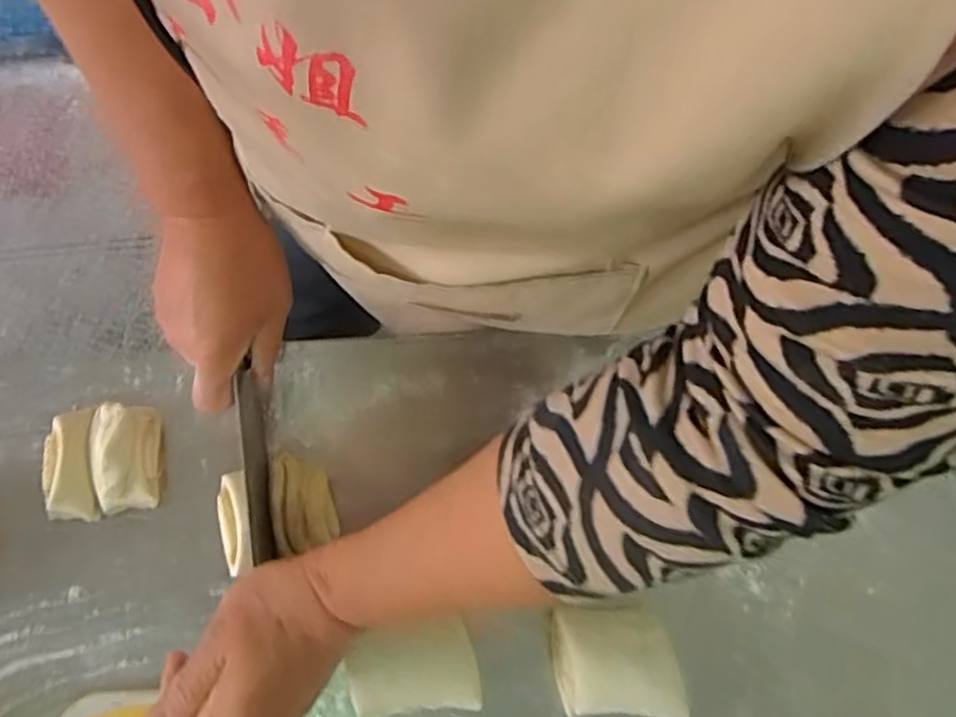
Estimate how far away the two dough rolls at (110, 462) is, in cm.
48.0
